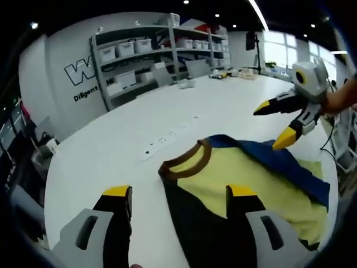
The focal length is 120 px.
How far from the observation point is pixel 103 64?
1231 millimetres

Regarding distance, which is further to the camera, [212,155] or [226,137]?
[226,137]

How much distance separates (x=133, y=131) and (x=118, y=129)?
0.10 m

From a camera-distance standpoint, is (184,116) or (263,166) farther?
(184,116)

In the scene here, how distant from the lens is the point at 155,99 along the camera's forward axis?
719mm

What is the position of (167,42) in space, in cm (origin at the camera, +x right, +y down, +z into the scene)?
(-32.8, -225.2, 229.1)

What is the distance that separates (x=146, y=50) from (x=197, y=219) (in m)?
2.27

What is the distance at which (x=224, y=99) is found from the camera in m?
0.57

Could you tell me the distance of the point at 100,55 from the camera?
46.38 inches

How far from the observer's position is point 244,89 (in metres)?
0.71

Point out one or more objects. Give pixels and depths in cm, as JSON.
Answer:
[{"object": "white table", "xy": [107, 145], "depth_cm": 37.3}, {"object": "brown collar", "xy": [186, 164], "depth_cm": 26.1}, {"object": "white power strip", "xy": [167, 139], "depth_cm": 35.5}, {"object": "yellow shirt", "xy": [223, 167], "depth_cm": 23.8}]

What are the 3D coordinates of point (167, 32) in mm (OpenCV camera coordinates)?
(-325, -2382, 2026)

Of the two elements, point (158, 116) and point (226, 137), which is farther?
point (158, 116)

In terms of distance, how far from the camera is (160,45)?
229.5 centimetres

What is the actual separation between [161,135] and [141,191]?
0.20 m

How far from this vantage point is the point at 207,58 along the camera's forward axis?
127.93 inches

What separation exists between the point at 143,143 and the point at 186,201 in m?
0.23

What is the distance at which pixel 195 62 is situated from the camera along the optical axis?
7.876 feet
